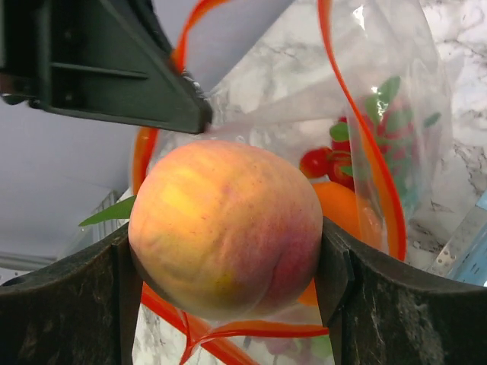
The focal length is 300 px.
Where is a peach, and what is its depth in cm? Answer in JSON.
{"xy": [225, 226], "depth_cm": 9.8}
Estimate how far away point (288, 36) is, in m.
0.51
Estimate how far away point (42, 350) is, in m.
0.06
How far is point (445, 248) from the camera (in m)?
0.20
